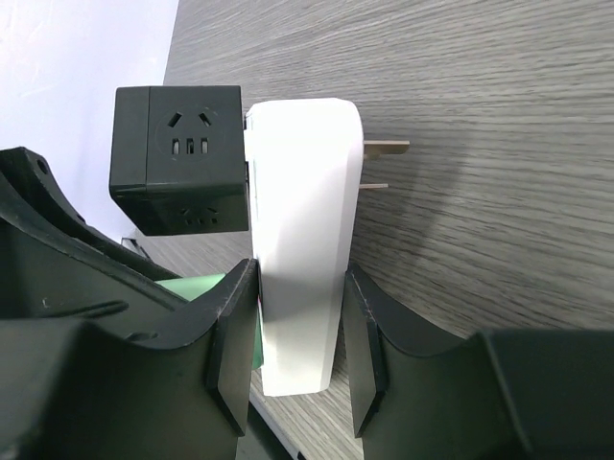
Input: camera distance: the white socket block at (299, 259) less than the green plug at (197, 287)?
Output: yes
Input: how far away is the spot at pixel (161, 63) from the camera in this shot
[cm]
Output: 53.8 cm
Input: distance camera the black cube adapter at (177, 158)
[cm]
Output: 12.8 cm
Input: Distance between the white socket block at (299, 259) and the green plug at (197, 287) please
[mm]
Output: 56 mm
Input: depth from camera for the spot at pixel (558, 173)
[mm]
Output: 114 mm
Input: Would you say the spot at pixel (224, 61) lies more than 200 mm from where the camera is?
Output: yes
